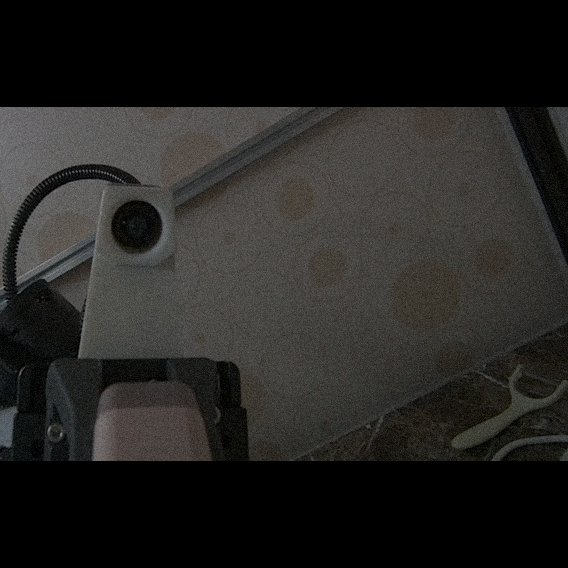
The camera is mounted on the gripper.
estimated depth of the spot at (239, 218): 65.6 centimeters
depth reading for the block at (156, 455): 8.3 centimeters
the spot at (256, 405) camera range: 72.6 centimeters
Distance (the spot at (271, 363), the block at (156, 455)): 64.0 centimeters
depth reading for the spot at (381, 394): 77.3 centimeters
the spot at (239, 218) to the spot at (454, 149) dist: 32.5 centimeters
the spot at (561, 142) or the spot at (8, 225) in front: the spot at (8, 225)
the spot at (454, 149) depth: 71.5 centimeters
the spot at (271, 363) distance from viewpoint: 71.7 centimeters
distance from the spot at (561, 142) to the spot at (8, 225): 80.0 centimeters
